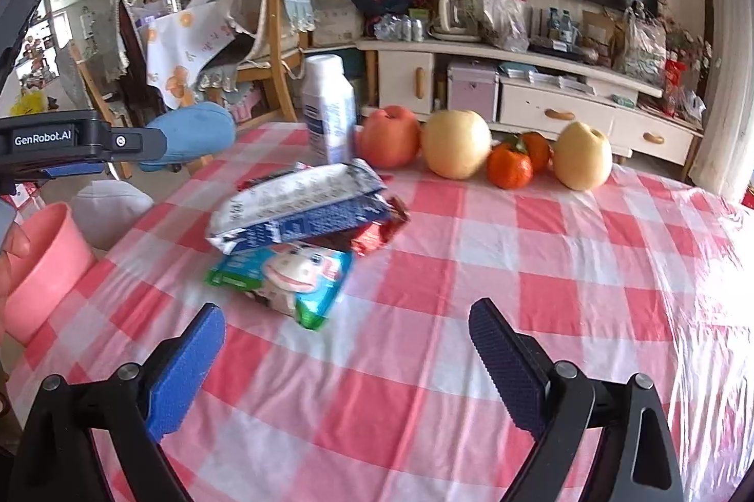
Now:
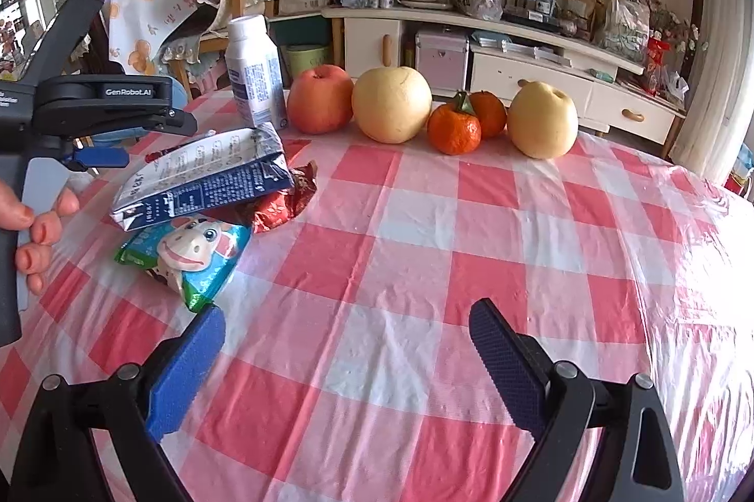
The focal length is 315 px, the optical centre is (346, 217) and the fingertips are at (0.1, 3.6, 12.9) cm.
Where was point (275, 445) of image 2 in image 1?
[391, 440]
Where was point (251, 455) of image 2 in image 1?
[370, 452]
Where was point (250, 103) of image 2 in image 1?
[326, 138]
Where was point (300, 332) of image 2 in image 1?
[404, 343]
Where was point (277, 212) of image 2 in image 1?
[372, 240]
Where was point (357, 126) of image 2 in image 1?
[424, 163]
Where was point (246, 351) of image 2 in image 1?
[357, 362]
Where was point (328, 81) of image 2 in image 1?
[399, 122]
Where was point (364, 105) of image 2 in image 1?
[434, 145]
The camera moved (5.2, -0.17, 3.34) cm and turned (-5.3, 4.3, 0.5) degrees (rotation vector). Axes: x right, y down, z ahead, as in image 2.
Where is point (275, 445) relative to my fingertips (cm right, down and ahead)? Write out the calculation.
Same point in image 1: (391, 440)
Lens distortion: too large to triangulate
Depth by eye ~ 12.6 cm
Right of the camera ~ -3.6 cm
Down from the camera ~ 11.6 cm
Offset = (right, down, depth) - fingertips = (-3.6, 11.6, 12.6) - (0.1, 3.6, 12.9) = (-3.7, 8.0, -0.3) cm
Between the fingers? no
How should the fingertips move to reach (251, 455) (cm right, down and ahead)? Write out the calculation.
Same point in image 1: (370, 452)
Lens distortion: too large to triangulate
Depth by eye ~ 12.1 cm
Right of the camera ~ -4.8 cm
Down from the camera ~ 12.2 cm
Offset = (right, down, depth) - fingertips = (-4.8, 12.2, 12.1) - (0.1, 3.6, 12.9) = (-4.9, 8.6, -0.8) cm
Between the fingers? no
